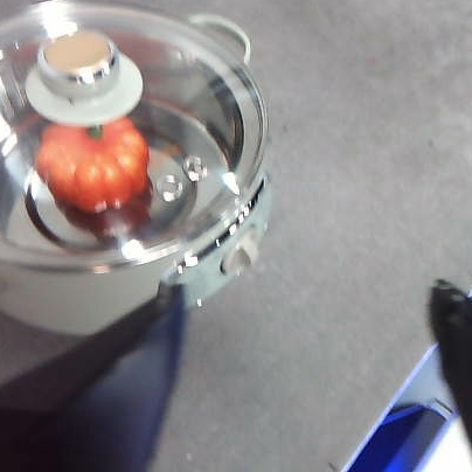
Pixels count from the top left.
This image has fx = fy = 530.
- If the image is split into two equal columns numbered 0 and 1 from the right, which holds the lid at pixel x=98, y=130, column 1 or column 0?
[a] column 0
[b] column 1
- b
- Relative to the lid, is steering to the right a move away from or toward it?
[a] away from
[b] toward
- a
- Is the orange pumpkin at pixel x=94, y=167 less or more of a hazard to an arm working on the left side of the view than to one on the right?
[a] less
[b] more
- b
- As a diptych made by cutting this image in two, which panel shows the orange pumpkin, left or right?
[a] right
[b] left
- b
